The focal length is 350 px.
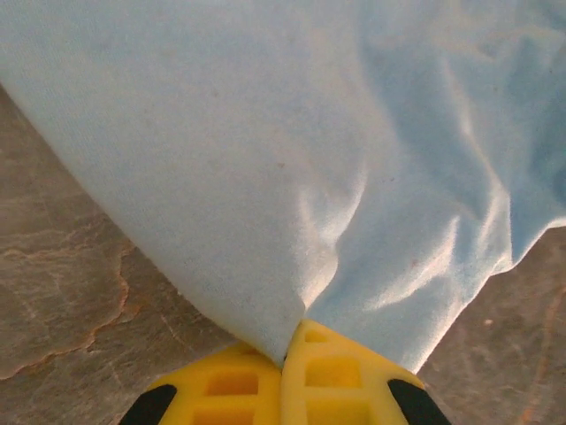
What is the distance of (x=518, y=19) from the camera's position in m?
0.207

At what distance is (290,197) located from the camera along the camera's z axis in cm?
13.1

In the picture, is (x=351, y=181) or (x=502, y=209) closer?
(x=351, y=181)

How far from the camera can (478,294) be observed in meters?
0.191

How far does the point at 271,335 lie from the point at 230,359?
0.013 metres

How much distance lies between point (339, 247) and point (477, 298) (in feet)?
0.328

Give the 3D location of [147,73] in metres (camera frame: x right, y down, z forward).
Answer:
(-0.046, -0.049, 0.120)

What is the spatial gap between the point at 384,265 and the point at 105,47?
0.135 meters

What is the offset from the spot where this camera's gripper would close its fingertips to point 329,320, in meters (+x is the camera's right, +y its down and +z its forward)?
(0.019, 0.008, 0.045)

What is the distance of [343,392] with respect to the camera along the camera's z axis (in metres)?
0.064

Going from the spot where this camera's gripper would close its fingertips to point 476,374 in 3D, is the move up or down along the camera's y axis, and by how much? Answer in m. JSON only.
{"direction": "down", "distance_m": 0.053}

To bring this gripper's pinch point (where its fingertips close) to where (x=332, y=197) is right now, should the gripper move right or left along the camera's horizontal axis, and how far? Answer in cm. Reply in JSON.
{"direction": "right", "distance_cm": 2.1}

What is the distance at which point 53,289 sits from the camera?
115mm

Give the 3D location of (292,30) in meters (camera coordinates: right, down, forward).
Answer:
(0.006, -0.078, 0.147)

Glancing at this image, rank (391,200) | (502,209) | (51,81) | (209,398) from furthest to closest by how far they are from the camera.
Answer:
(502,209), (391,200), (51,81), (209,398)

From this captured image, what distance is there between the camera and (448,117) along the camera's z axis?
17.7 centimetres

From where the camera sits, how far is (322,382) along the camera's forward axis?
0.072 m

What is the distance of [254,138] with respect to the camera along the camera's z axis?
0.133 m

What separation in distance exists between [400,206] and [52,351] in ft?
0.493

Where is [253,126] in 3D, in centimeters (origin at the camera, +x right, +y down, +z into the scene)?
(-1.0, -3.4, 13.5)

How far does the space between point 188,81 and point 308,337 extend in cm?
9.7

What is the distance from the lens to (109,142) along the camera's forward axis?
0.358 ft

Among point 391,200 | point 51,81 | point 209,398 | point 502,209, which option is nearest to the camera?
point 209,398

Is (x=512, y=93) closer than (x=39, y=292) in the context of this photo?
No

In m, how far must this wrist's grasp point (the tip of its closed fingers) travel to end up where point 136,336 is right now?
0.062

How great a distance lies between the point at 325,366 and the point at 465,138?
0.155 m
